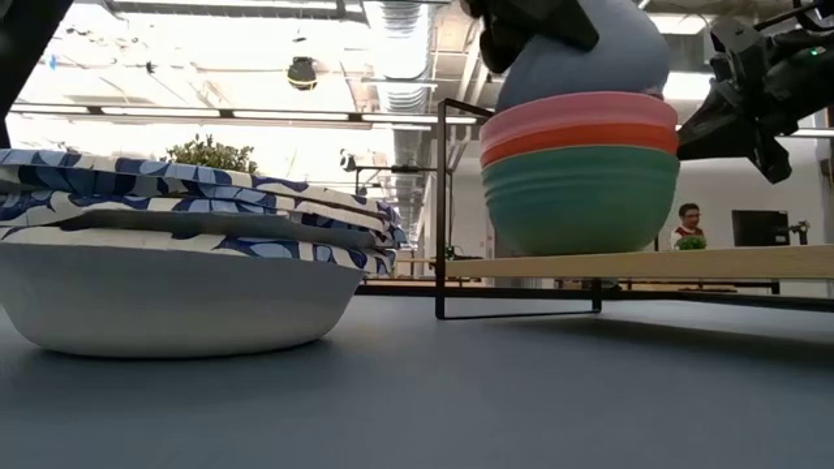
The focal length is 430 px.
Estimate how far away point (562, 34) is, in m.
0.277
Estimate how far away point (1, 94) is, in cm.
37.8
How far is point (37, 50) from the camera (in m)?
0.385
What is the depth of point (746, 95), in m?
0.371
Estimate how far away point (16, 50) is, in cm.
37.1
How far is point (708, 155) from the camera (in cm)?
42.1
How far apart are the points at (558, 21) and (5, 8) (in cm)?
44.3
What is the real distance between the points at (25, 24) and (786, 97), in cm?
65.9
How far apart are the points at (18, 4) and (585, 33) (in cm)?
45.6
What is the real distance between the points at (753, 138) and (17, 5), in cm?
67.0
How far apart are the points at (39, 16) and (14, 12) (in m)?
0.018
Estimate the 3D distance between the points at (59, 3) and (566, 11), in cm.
43.7
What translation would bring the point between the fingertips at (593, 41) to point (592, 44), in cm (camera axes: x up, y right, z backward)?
-0.2, -0.1, 0.0
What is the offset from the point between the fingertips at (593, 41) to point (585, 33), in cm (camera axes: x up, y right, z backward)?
0.3, -0.6, 0.3
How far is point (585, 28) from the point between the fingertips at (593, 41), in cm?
1.0
